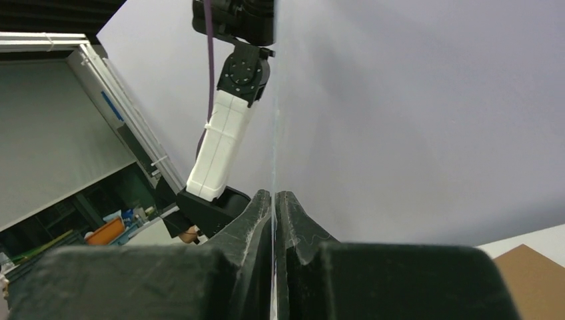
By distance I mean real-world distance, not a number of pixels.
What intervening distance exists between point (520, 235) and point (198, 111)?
2.637 ft

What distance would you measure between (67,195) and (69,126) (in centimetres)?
67.7

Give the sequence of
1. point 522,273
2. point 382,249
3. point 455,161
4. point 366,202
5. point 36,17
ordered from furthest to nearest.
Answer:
1. point 36,17
2. point 366,202
3. point 455,161
4. point 522,273
5. point 382,249

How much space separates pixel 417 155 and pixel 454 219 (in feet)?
0.610

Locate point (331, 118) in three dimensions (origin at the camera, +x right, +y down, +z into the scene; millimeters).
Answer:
(119, -96, 674)

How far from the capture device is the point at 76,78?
2957mm

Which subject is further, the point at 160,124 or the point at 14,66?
the point at 14,66

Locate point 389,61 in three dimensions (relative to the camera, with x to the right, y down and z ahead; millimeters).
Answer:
(225, -203, 594)

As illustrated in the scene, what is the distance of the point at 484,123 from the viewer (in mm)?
586

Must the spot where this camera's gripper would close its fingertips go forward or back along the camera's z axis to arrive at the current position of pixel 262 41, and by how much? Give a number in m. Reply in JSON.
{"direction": "forward", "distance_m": 0.263}

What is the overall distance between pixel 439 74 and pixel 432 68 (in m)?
0.018

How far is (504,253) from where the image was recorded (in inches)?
22.97

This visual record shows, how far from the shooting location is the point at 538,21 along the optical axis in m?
0.501

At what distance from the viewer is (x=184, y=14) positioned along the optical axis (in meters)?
0.679

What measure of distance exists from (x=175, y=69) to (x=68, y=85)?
2875mm

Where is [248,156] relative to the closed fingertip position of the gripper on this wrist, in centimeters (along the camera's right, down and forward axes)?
(-8.0, -2.7, 61.9)

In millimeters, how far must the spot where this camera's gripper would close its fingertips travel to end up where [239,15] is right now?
332

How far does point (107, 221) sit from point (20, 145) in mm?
939

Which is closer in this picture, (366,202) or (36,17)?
(366,202)

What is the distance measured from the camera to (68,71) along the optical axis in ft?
9.590

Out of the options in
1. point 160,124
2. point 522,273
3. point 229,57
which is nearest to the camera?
point 229,57

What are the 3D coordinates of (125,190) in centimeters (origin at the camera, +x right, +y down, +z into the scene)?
(-162.7, 32.3, 302.4)

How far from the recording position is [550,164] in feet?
1.900

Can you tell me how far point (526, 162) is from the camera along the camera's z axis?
590mm

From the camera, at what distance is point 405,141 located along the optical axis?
64.4 cm

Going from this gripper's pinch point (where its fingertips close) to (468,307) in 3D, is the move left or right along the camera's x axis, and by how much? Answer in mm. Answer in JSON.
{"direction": "right", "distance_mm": 22}

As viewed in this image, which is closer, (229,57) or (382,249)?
(382,249)
